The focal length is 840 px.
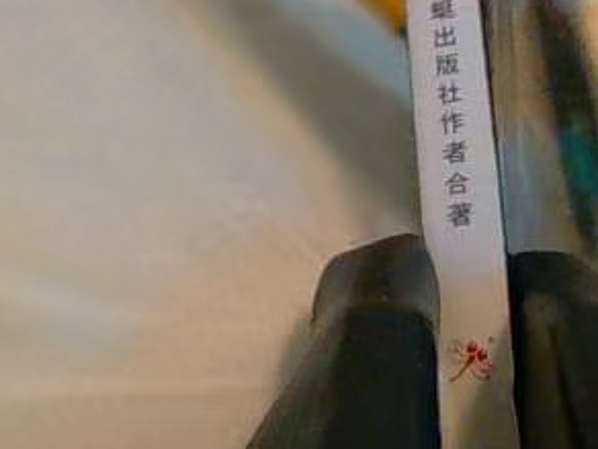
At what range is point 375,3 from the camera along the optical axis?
1.152ft

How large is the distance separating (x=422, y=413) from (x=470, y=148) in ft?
0.137

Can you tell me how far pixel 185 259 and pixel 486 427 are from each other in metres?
0.149

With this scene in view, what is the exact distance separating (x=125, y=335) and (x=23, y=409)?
0.030 meters

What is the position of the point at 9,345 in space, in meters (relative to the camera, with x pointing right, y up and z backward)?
(-0.063, -0.026, -0.189)

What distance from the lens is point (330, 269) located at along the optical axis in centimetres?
9.4

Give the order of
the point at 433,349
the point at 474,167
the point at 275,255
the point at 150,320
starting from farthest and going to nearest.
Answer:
the point at 275,255
the point at 150,320
the point at 474,167
the point at 433,349

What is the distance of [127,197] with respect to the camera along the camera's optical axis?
23.1cm

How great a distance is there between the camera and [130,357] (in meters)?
0.199

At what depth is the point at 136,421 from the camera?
7.46 inches

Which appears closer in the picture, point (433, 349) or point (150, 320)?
point (433, 349)

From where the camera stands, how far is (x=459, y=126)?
0.099 metres

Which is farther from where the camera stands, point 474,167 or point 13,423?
point 13,423

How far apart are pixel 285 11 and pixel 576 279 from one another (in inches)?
10.33

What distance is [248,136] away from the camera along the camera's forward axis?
26.9cm

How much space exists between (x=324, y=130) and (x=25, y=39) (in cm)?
9.8

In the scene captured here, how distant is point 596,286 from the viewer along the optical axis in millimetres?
82

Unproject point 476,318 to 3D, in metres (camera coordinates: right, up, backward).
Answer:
(0.020, -0.010, -0.090)

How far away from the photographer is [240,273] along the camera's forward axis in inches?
9.06

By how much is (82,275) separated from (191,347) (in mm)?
32

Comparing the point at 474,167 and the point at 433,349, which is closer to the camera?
the point at 433,349

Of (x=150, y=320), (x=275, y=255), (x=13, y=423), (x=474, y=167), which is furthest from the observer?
(x=275, y=255)

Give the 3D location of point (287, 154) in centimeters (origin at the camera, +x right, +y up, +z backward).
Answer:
(-0.3, 2.3, -27.1)
